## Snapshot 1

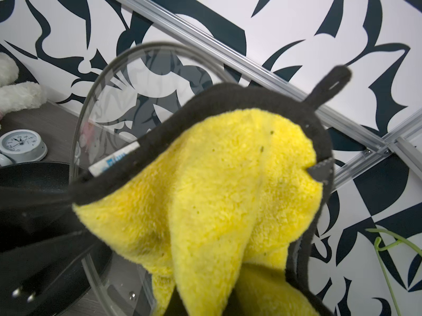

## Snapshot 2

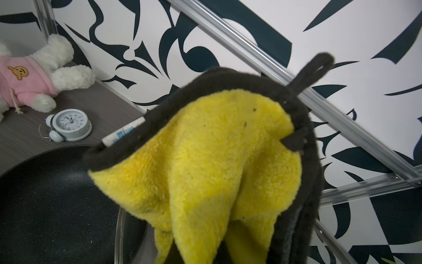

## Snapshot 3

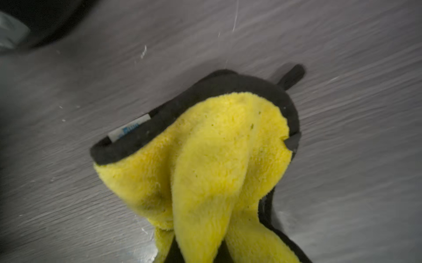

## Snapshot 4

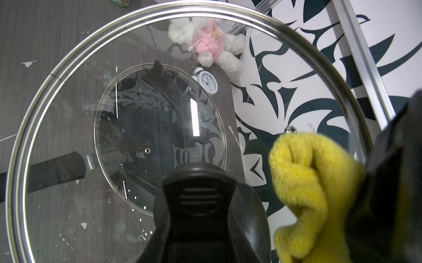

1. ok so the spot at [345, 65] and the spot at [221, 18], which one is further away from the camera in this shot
the spot at [345, 65]
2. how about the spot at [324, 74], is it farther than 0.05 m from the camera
yes
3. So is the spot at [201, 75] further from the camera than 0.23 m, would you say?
yes
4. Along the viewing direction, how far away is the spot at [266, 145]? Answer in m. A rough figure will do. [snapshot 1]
0.06 m
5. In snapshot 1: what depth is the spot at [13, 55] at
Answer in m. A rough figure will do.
0.56 m
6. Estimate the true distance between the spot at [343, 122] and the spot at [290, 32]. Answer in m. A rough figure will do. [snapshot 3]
0.08 m
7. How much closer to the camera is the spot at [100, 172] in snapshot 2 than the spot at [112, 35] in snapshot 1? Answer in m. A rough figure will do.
0.42 m
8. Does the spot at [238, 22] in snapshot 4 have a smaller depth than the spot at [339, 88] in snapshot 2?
yes
